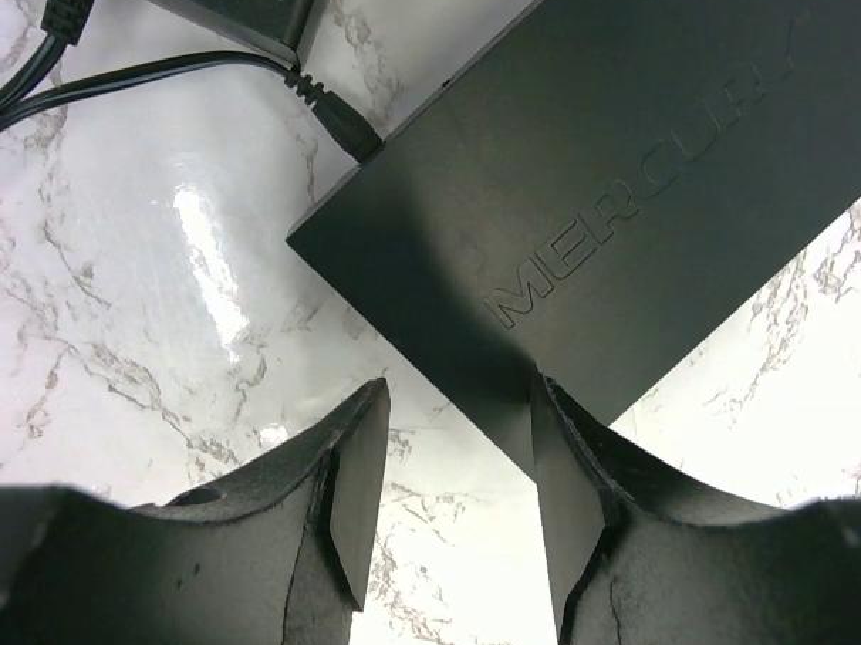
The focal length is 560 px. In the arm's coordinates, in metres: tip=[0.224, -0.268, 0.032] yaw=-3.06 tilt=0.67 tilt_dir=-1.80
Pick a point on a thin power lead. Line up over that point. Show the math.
Thin power lead: at (142, 77)
Going straight down, the gripper lands at: (456, 393)
Gap right in the image ~ -0.069 m
Gap up in the image ~ 0.079 m
Image right, in the arm's axes = (cos(yaw), sin(yaw)) = (cos(-3.06), sin(-3.06)) = (-0.997, -0.082)
Image up, in the arm's axes = (-sin(yaw), cos(yaw)) = (0.082, -0.997)
Move = gap right * image right + gap up * image up = -0.069 * (-0.997, -0.082) + 0.079 * (0.082, -0.997) = (0.075, -0.073) m
Target = tip + move = (0.224, -0.268) + (0.075, -0.073) = (0.299, -0.341) m
Distance to move = sqrt(0.075**2 + (-0.073)**2) = 0.105 m
Lined up already (within 0.02 m)? 0.105 >= 0.02, so no
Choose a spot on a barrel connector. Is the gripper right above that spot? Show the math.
Barrel connector: at (341, 122)
Going straight down, the gripper lands at: (456, 393)
Gap right in the image ~ -0.027 m
Gap up in the image ~ 0.068 m
Image right, in the arm's axes = (cos(yaw), sin(yaw)) = (cos(-3.06), sin(-3.06)) = (-0.997, -0.082)
Image up, in the arm's axes = (-sin(yaw), cos(yaw)) = (0.082, -0.997)
Move = gap right * image right + gap up * image up = -0.027 * (-0.997, -0.082) + 0.068 * (0.082, -0.997) = (0.032, -0.066) m
Target = tip + move = (0.224, -0.268) + (0.032, -0.066) = (0.256, -0.334) m
Distance to move = sqrt(0.032**2 + (-0.066)**2) = 0.073 m
Lined up (within 0.02 m)? 0.073 >= 0.02, so no
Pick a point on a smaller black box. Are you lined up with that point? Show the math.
Smaller black box: at (228, 6)
Going straight down, the gripper lands at: (456, 393)
Gap right in the image ~ -0.046 m
Gap up in the image ~ 0.087 m
Image right, in the arm's axes = (cos(yaw), sin(yaw)) = (cos(-3.06), sin(-3.06)) = (-0.997, -0.082)
Image up, in the arm's axes = (-sin(yaw), cos(yaw)) = (0.082, -0.997)
Move = gap right * image right + gap up * image up = -0.046 * (-0.997, -0.082) + 0.087 * (0.082, -0.997) = (0.053, -0.083) m
Target = tip + move = (0.224, -0.268) + (0.053, -0.083) = (0.277, -0.351) m
Distance to move = sqrt(0.053**2 + (-0.083)**2) = 0.098 m
Lined up (within 0.02 m)? 0.098 >= 0.02, so no
